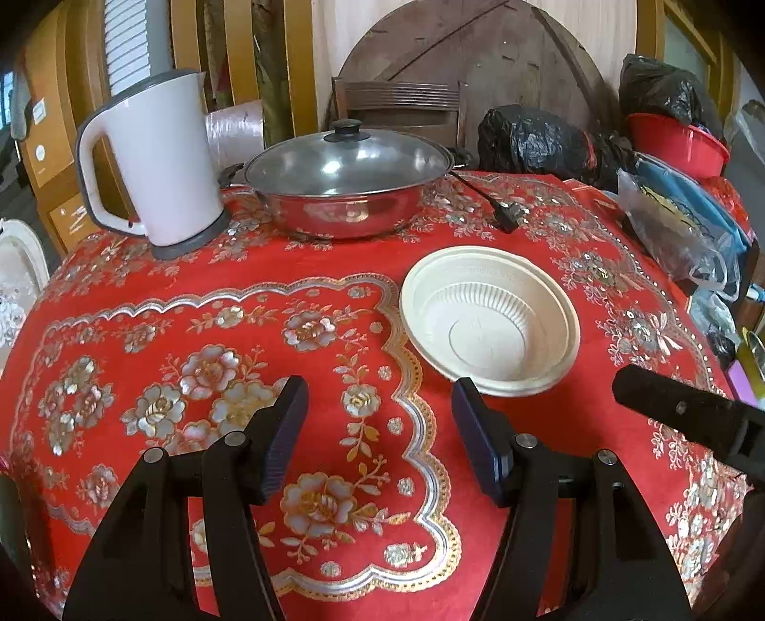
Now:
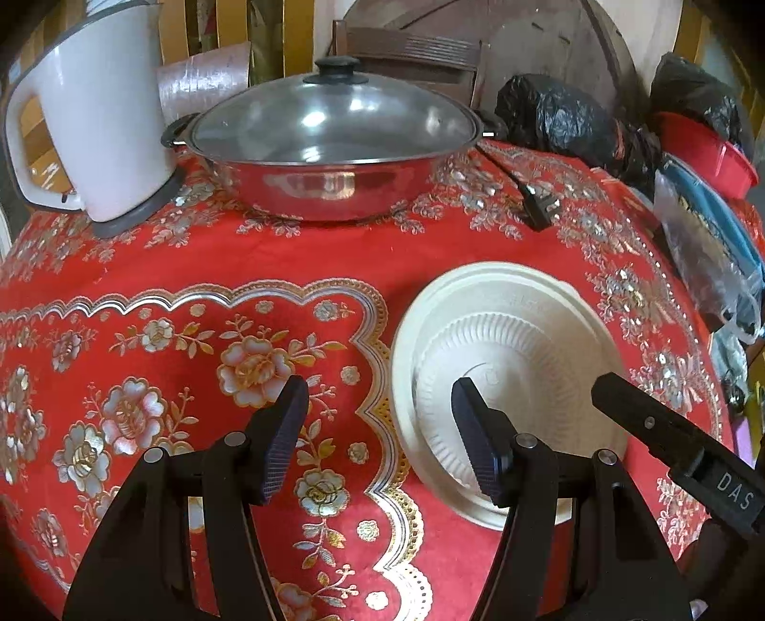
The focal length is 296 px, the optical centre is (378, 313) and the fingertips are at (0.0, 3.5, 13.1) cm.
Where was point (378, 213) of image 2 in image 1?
[386, 230]
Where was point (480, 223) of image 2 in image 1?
[462, 232]
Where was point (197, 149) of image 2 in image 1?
[256, 189]
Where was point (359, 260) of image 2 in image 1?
[375, 261]
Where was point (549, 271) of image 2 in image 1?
[516, 253]
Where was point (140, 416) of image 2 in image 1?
[218, 369]
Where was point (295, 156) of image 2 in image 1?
[319, 196]
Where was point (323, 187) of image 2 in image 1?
[347, 213]
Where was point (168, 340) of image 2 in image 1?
[240, 319]
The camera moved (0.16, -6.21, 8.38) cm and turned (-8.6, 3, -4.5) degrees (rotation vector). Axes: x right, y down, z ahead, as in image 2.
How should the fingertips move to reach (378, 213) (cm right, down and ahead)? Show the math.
In image 1: (386, 230)
Lens distortion: small
With the camera's turn undone = (386, 230) rotated by (8.6, -3, 4.5) degrees = (379, 180)
Shift in y = 180 - 213 = -33 px
Pixels from centre = 180 - 313 = -133 px
Depth = (focal length * move down - pixels from centre * move ahead) / shift = (296 * (-6.21) - (-133) * 8.38) / (-33) = (-1838.16 - (-1114.54)) / (-33) = -723.62 / (-33) = 21.9 cm
Right of the camera: about 0.0 cm
Down from the camera: about -7.6 cm
From the fingertips = (right, down, depth) - fingertips = (0.0, -7.6, 21.9) - (0.0, 3.5, 13.1) = (0.0, -11.1, 8.8) cm
Between the fingers? no
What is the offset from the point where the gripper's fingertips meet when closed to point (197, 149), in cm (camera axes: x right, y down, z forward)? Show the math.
In image 1: (256, 189)
Lens distortion: too large to triangulate
Estimated depth: about 16.0 cm
Right of the camera: about -13.2 cm
Down from the camera: about -11.9 cm
From the fingertips = (right, down, depth) - fingertips = (-13.2, -11.9, 16.0) - (0.0, 3.5, 13.1) = (-13.2, -15.4, 2.9) cm
Between the fingers? no
